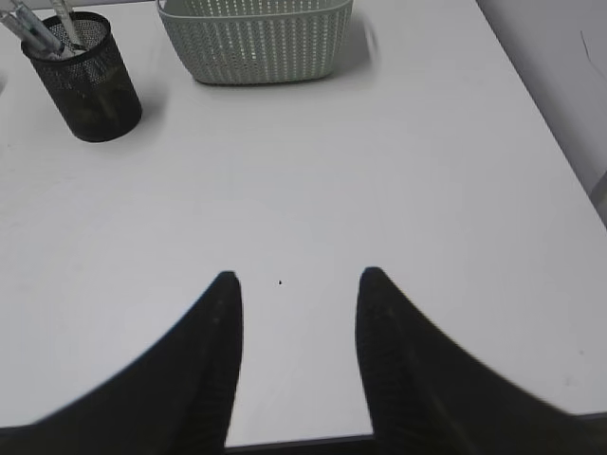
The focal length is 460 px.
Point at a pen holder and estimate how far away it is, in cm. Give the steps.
Pixel: (85, 81)
Edge pixels: (47, 92), (117, 49)
Size in the image = sqrt((117 - 47)^2 + (92 - 49)^2) = 82 px
Real size ≈ 7.7 cm
Depth = focal length * real size / size in the image = 460 * 7.7 / 82 = 43.2 cm
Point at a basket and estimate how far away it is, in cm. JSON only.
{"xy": [255, 43], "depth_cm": 47.3}
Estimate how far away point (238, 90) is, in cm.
51.5
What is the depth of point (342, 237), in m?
0.39
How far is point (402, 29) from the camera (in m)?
0.57
